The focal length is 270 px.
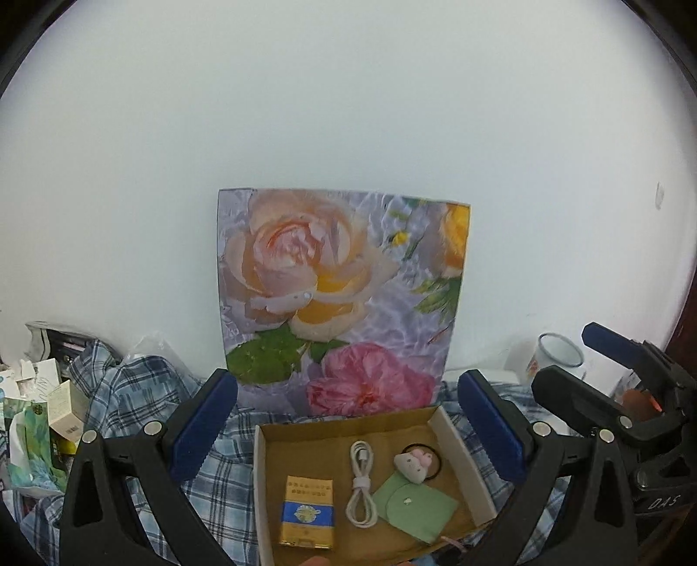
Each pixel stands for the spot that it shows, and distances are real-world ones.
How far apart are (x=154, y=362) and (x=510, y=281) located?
22.35 inches

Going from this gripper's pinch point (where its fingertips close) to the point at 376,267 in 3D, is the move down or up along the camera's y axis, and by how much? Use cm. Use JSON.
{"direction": "up", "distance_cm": 6.4}

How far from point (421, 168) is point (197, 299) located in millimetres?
335

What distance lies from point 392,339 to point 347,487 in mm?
190

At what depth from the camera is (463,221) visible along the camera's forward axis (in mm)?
291

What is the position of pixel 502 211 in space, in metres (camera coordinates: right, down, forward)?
(0.227, -0.122, 0.335)

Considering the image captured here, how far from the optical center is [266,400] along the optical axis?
0.336 m

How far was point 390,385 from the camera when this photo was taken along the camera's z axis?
34.2 centimetres

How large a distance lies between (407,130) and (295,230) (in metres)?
0.180

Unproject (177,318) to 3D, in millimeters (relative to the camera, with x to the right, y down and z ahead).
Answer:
(-244, 34, 324)

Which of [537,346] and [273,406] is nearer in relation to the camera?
[273,406]

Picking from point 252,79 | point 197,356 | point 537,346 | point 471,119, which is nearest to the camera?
point 252,79

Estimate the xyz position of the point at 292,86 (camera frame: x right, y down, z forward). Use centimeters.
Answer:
(-6.3, -23.4, 23.0)

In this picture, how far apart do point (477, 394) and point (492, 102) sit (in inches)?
14.96

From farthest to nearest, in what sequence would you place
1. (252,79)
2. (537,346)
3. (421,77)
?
(537,346) → (421,77) → (252,79)

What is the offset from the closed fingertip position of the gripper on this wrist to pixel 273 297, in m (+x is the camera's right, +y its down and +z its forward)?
(-0.086, -0.031, 0.168)

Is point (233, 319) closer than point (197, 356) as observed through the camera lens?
Yes

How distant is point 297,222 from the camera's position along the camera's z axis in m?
0.278

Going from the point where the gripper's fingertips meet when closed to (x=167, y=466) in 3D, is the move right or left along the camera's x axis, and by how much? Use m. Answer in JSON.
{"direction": "left", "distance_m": 0.051}

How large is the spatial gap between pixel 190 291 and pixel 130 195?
16.0 centimetres

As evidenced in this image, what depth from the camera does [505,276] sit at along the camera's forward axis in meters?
0.387

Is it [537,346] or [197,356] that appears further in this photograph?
[537,346]

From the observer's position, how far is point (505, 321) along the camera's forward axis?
433 mm

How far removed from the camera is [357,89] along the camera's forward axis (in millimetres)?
242

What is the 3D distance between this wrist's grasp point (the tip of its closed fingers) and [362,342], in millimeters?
193

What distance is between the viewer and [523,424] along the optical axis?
0.218 ft

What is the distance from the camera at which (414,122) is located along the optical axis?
267 mm
